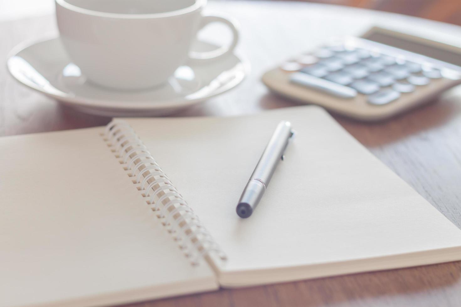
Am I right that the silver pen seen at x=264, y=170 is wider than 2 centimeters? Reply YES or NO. NO
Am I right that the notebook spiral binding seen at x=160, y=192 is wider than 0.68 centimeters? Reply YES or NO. YES
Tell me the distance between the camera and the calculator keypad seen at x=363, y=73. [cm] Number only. 51.8
